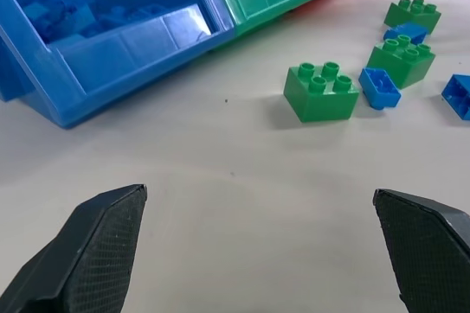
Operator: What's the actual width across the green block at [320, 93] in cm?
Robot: The green block at [320, 93] is approximately 4.4 centimeters in width.
